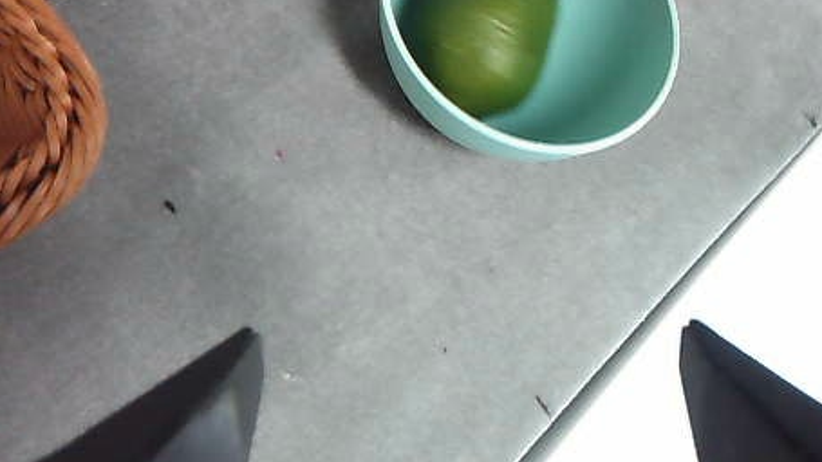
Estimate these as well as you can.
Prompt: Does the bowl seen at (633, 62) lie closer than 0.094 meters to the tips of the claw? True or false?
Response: false

